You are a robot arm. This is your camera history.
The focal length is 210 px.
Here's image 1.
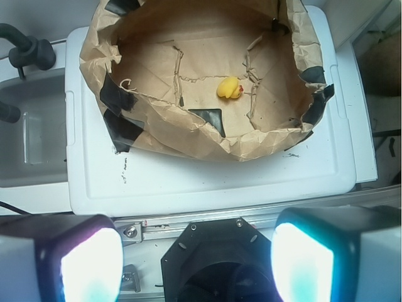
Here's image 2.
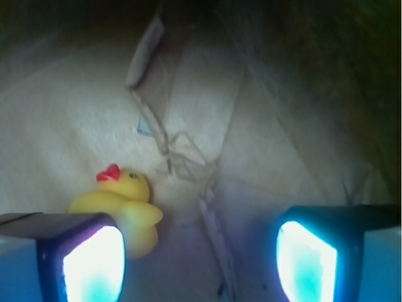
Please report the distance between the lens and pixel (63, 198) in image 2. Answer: Roughly 3.3 in.
